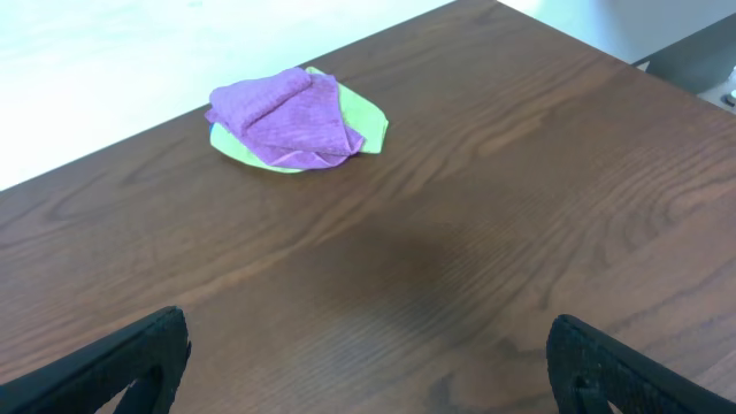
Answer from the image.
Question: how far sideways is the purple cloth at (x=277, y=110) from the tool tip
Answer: left by 108 mm

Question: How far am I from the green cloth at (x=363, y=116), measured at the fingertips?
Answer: 418 mm

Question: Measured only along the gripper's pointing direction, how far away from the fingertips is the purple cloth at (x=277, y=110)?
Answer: 386 mm

